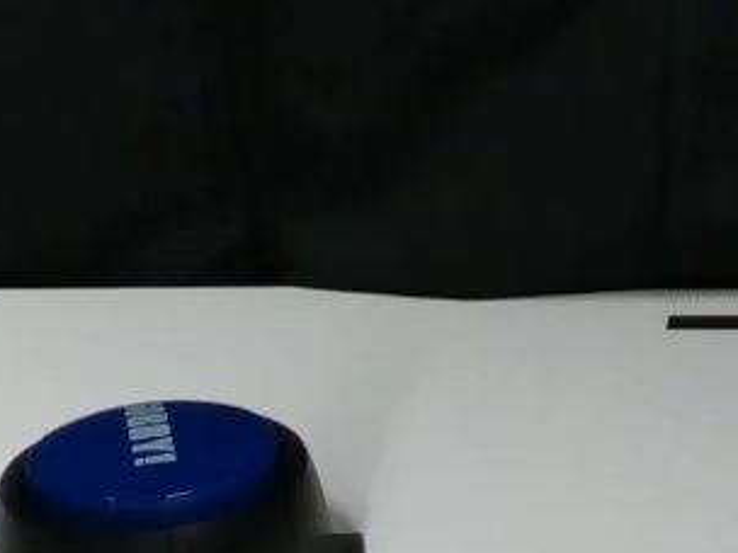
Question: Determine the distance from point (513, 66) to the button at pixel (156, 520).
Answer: Approx. 272 millimetres

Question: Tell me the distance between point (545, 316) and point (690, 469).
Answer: Approx. 146 millimetres

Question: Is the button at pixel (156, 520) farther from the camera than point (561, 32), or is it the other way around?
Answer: Point (561, 32)

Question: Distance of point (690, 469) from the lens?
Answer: Approx. 418 millimetres

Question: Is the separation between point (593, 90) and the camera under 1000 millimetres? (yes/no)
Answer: Yes

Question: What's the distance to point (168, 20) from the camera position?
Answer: Approx. 591 millimetres

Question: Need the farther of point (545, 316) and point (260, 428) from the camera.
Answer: Point (545, 316)

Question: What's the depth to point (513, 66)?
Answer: Approx. 550 millimetres

